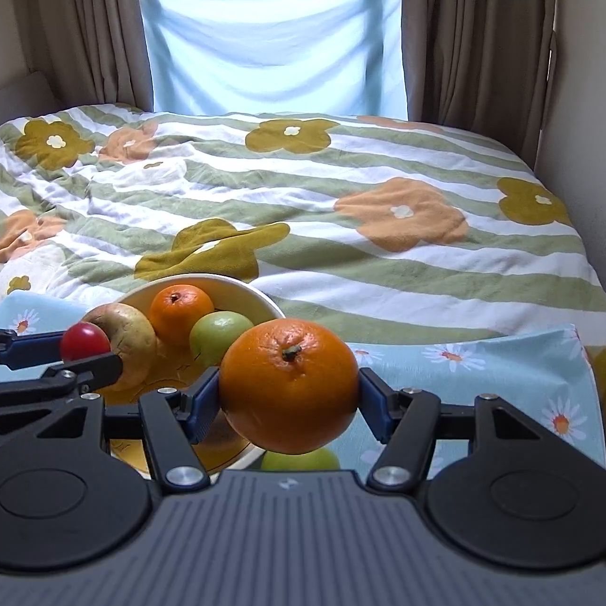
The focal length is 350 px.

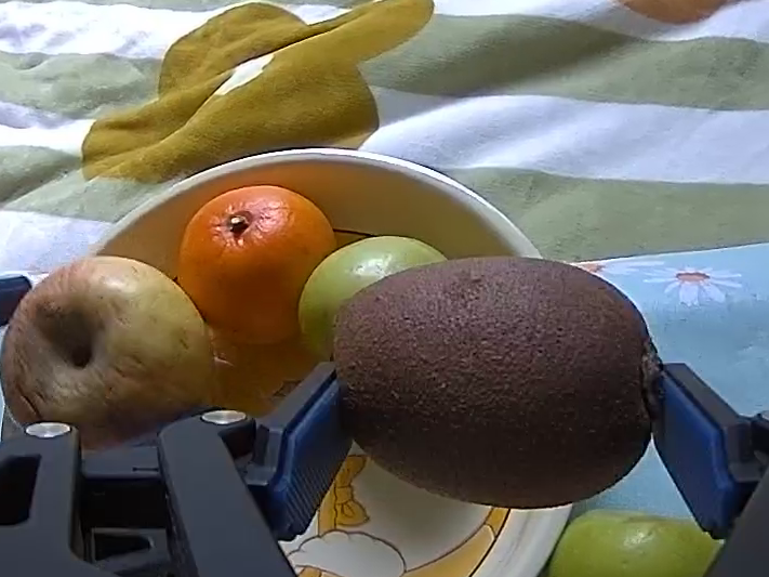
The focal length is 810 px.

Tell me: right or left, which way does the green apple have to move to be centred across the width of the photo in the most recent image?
left
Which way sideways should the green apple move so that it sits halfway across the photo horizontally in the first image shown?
right
